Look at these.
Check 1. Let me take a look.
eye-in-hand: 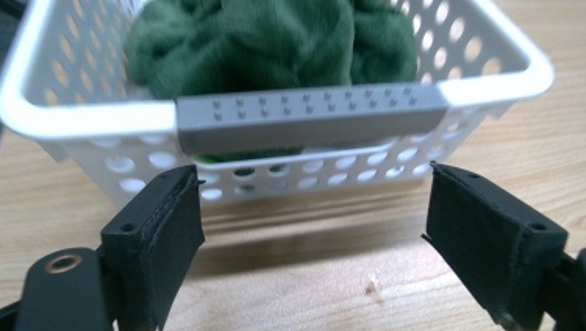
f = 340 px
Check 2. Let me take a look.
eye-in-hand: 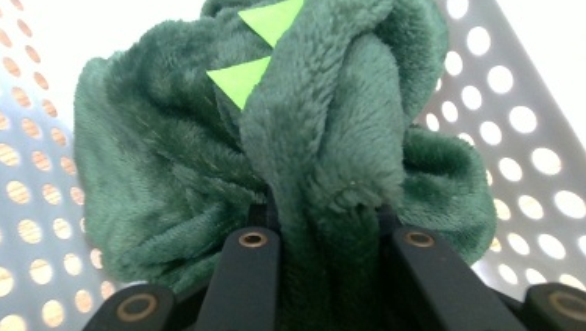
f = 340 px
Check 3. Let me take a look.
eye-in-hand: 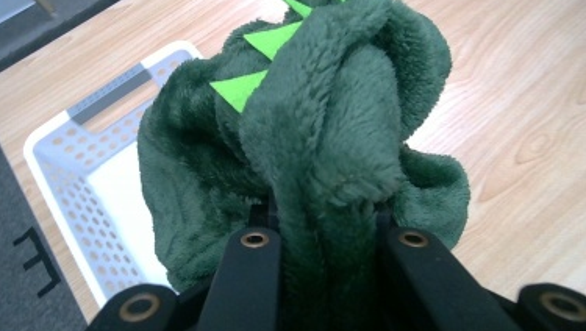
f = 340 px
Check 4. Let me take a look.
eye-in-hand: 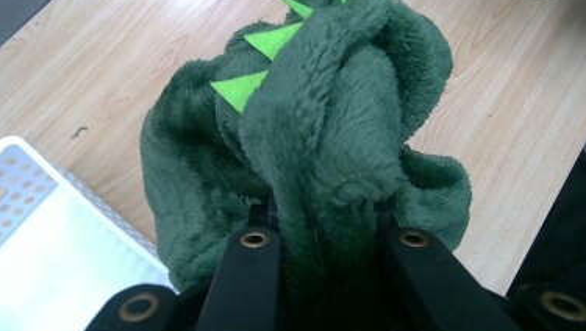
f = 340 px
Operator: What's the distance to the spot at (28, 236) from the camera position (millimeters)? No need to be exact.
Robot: 318
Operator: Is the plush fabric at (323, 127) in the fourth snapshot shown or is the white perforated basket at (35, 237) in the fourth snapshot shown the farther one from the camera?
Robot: white perforated basket
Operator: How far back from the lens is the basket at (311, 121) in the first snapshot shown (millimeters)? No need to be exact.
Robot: 99
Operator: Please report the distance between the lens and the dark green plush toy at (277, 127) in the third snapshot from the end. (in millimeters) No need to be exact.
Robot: 78
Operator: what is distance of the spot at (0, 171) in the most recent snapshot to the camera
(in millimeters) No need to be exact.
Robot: 276
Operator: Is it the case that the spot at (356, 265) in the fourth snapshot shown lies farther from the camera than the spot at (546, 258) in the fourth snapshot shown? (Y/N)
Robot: N.
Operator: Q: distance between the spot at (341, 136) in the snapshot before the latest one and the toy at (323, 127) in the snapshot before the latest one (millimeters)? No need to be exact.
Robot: 5
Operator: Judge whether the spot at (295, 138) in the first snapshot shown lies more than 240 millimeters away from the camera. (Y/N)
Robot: N.
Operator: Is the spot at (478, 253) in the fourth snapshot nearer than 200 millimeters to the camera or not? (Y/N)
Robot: N.
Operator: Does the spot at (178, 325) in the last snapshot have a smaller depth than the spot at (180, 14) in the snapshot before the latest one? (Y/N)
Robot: Y.
